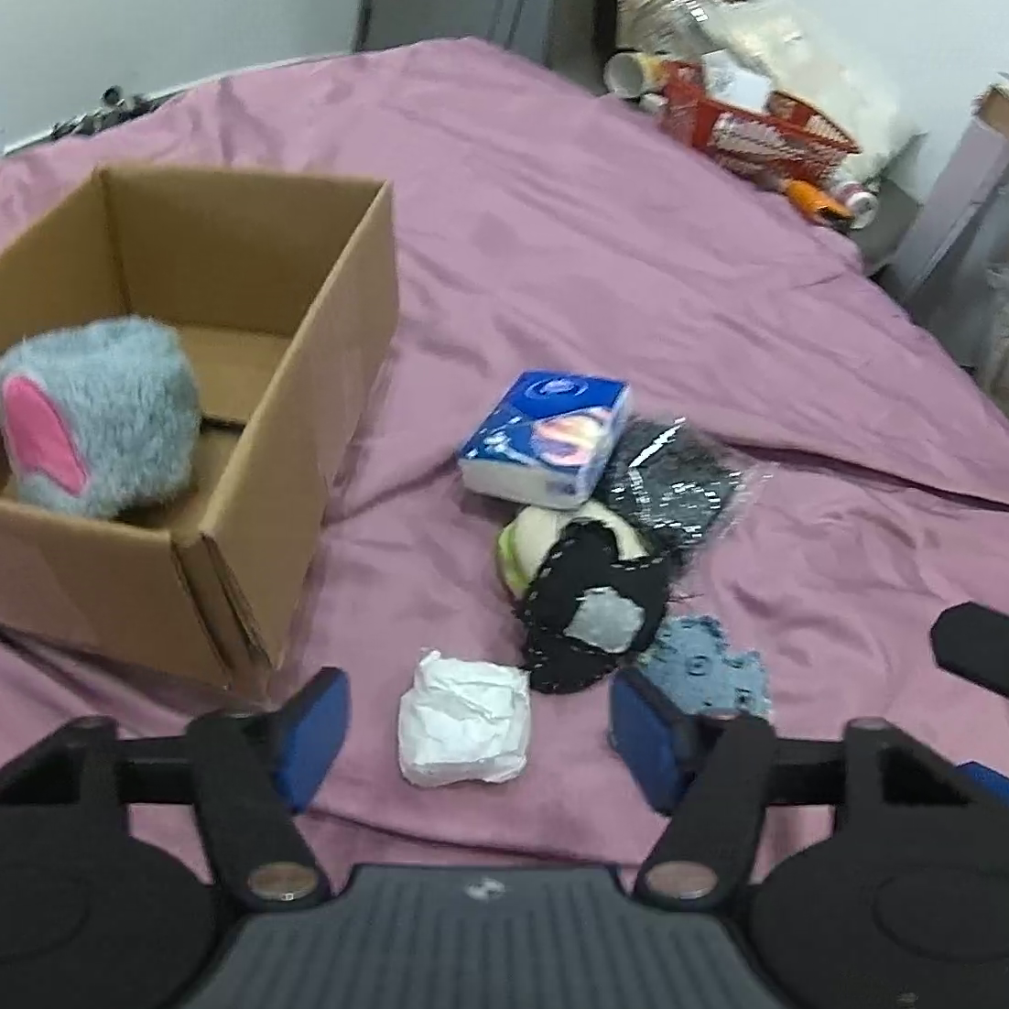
[request] With respect to the picture, does the crumpled white paper wad at pixel (463, 720) head down or up to reach the pink ear at pixel (44, 437)? Return JSON.
[reply] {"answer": "up"}
[request] To reach the open brown cardboard box at pixel (288, 481), which vertical direction in the picture must the crumpled white paper wad at pixel (463, 720) travel? Return JSON.
[reply] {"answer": "up"}
[request] which direction does the open brown cardboard box at pixel (288, 481) need to be dragged to reach the pink ear at pixel (44, 437), right or left? Return JSON.
[reply] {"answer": "left"}
[request] Compared with the open brown cardboard box at pixel (288, 481), which side is the pale blue knitted cloth at pixel (710, 665) on in the image, left or right? Return JSON.
[reply] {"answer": "right"}
[request] Hey, how would you shift the pink ear at pixel (44, 437) so it ends up where the shiny black plastic bag at pixel (674, 477) is? Use the camera's left/right, up/down and forward/back. (in cm) No need to be exact. Use signs: + is right and up and forward. Return JSON.
[reply] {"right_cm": 24, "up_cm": -1, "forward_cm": 8}
[request] Taking the blue tissue pack at pixel (546, 445) as reference, does the pale blue knitted cloth at pixel (710, 665) lie to the right or left of it in the picture? Return JSON.
[reply] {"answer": "right"}
[request] Horizontally in the photo, is the path from the crumpled white paper wad at pixel (463, 720) to the shiny black plastic bag at pixel (674, 477) to the right or to the left? Return JSON.
[reply] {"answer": "right"}
[request] In this photo, which way must the pink ear at pixel (44, 437) travel vertically to reach the pale blue knitted cloth at pixel (710, 665): up or down? Return JSON.
[reply] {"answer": "down"}
